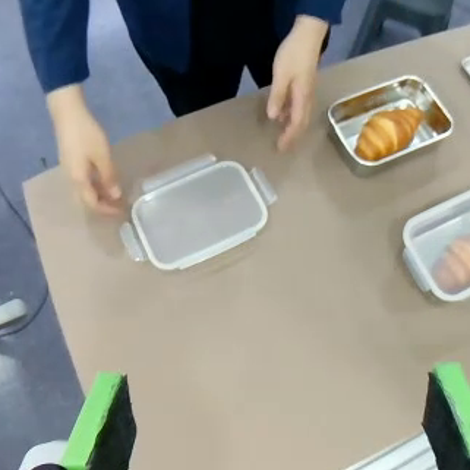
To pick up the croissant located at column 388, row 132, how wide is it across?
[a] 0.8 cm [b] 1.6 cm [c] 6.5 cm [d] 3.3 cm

[c]

